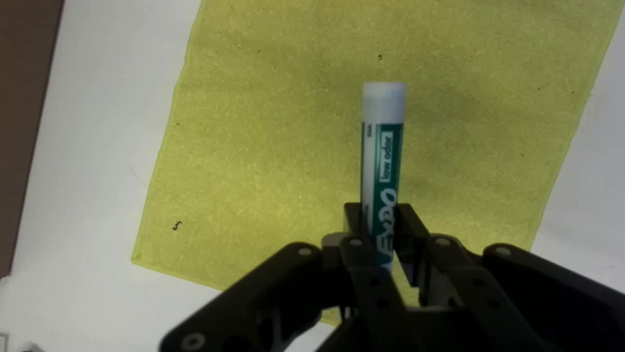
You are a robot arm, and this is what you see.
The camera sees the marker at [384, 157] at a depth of 0.15 m.
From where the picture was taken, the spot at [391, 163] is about 0.15 m away.
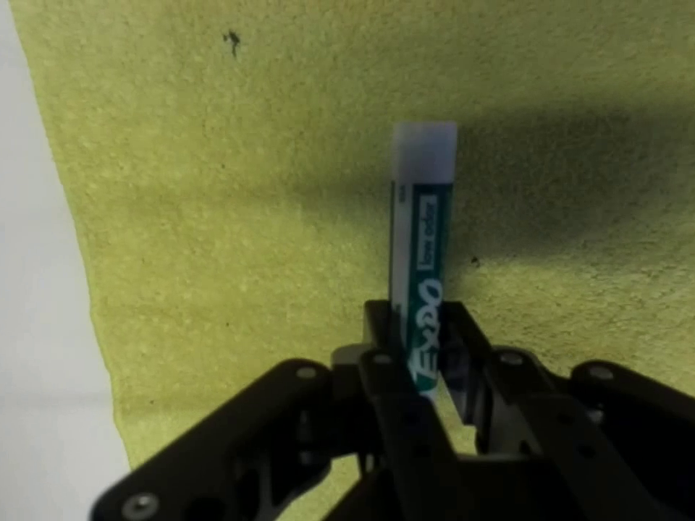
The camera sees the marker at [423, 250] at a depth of 0.15 m.
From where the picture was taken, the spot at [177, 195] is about 0.20 m away.
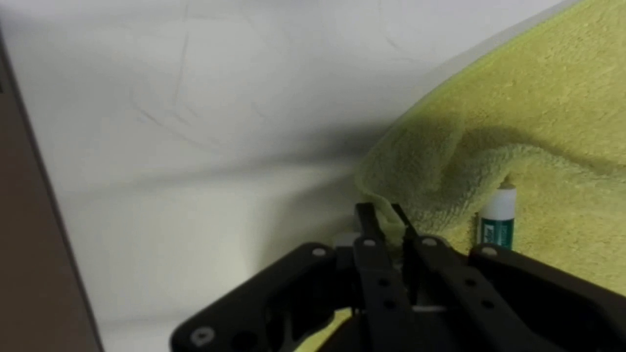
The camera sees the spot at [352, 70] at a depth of 0.19 m.
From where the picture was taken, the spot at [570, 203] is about 0.19 m away.
